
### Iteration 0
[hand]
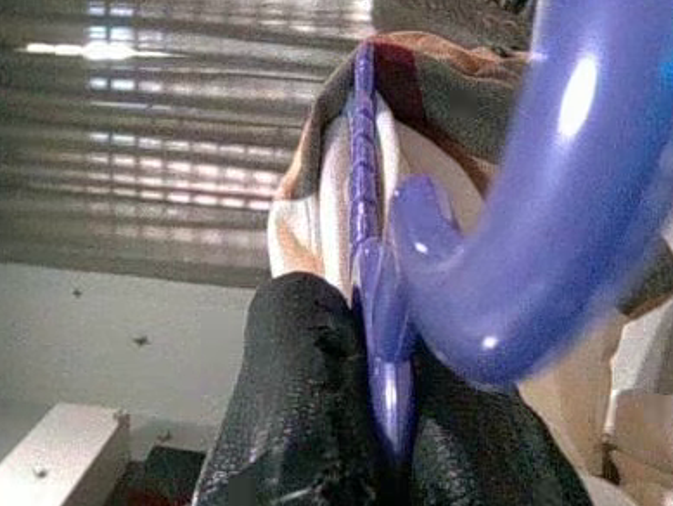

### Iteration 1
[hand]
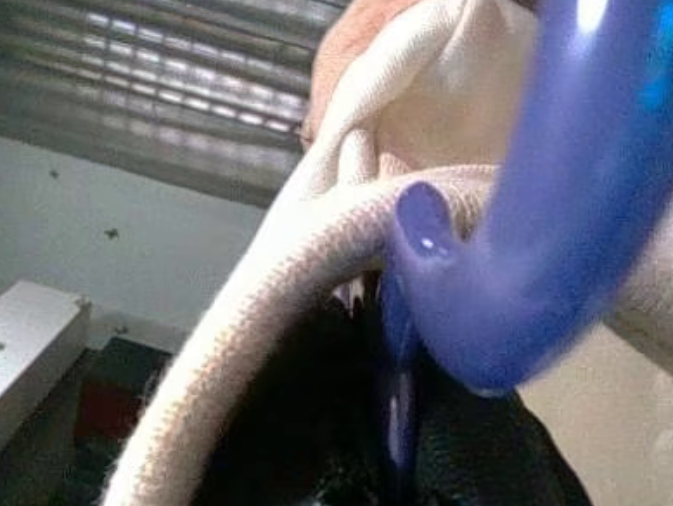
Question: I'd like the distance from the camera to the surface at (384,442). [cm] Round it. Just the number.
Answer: 7

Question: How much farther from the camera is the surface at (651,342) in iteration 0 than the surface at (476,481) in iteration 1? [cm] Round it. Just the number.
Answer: 23

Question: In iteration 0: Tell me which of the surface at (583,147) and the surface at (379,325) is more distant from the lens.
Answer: surface at (379,325)

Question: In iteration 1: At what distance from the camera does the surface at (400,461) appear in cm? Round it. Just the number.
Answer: 6

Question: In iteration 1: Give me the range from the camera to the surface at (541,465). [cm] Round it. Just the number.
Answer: 6

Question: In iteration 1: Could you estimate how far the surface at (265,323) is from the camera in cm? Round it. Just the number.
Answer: 7

